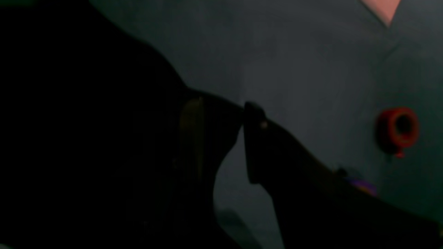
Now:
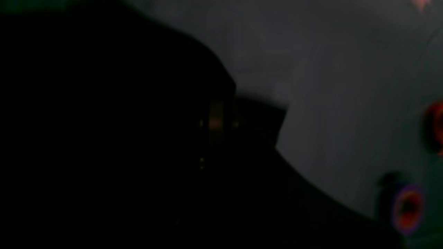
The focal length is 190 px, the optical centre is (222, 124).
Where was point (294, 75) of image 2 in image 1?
[258, 70]
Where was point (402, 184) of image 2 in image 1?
[352, 179]
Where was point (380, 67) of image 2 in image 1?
[341, 68]
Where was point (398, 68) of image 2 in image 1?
[358, 71]
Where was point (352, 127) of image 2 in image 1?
[311, 123]
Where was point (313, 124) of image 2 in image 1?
[274, 119]
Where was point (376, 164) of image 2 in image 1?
[330, 159]
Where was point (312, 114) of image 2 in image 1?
[273, 109]
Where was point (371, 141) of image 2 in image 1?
[327, 138]
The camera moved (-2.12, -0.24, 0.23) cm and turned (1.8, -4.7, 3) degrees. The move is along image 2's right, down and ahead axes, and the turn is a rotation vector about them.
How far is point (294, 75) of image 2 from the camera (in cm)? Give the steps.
Match in image 1: (258, 70)
Lens distortion: small
With the camera's turn undone = (258, 70) rotated by (-1.8, 4.7, -3) degrees = (271, 73)
Disparity in x = 271 - 294 = -23 px
Pixels from centre = 271 - 222 = 49 px
Depth = (focal length × move right - pixels from centre × move ahead) / disparity = (190 × (-2.12) - 49 × 0.23) / (-23) = (-402.8 - 11.27) / (-23) = -414.07 / (-23) = 18.0 cm
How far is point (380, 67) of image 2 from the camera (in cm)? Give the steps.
Match in image 1: (341, 68)
Lens distortion: small
With the camera's turn undone = (341, 68) rotated by (-1.8, 4.7, -3) degrees = (359, 65)
Disparity in x = 359 - 380 = -21 px
Pixels from centre = 359 - 222 = 137 px
Depth = (focal length × move right - pixels from centre × move ahead) / disparity = (190 × (-2.12) - 137 × 0.23) / (-21) = (-402.8 - 31.51) / (-21) = -434.31 / (-21) = 20.7 cm
